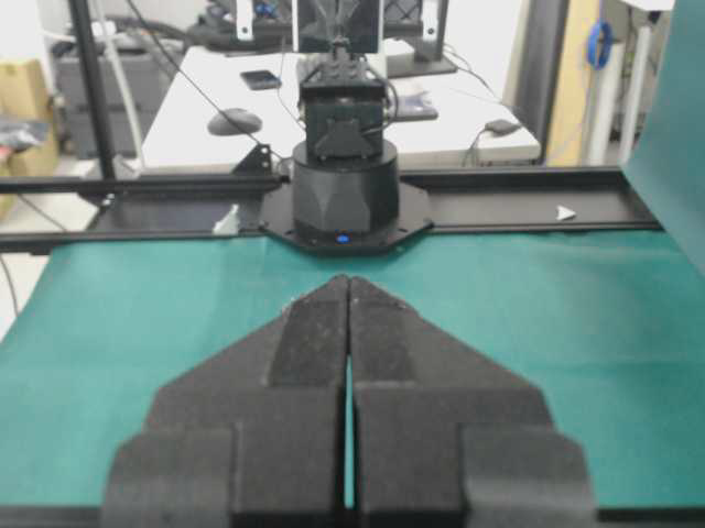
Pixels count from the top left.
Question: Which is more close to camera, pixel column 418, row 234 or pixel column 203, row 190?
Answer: pixel column 418, row 234

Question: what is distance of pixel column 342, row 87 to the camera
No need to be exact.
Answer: 0.71 m

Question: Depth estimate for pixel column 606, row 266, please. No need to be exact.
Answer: 0.76 m

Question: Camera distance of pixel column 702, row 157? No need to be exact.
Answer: 0.66 m

